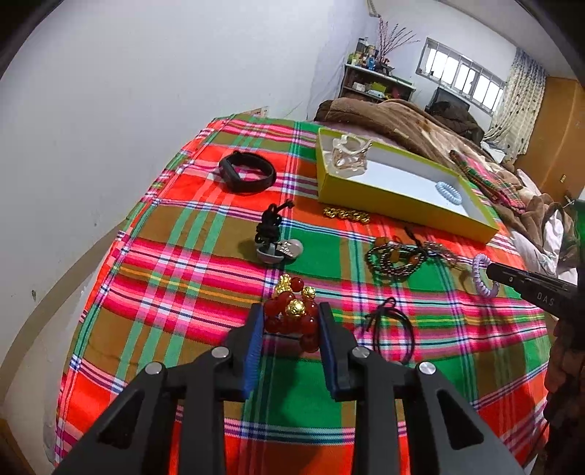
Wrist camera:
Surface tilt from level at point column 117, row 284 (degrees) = 0
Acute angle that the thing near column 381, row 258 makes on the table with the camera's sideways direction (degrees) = 9
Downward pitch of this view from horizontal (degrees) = 46
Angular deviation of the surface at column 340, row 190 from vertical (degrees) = 2
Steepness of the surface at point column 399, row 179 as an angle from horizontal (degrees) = 1
